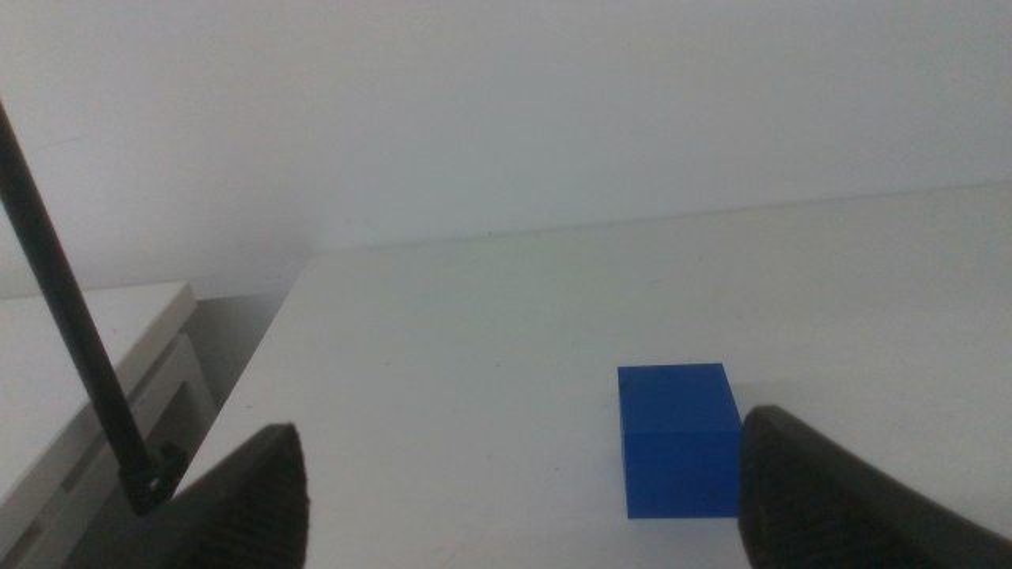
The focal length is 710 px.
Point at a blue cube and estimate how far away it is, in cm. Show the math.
Position in the image: (680, 440)
Edges: (679, 366), (681, 517)
Span in pixels = √((681 - 679)² + (517 - 366)²) = 151 px
Actual span ≈ 6.9 cm
Distance from the camera = focal length · actual span / span in pixels = 710 · 6.9 / 151 = 32.4 cm
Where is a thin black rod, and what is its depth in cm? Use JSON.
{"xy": [71, 316], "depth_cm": 42.2}
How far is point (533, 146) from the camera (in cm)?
61.5
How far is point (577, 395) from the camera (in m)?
0.425
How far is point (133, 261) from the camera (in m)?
0.675
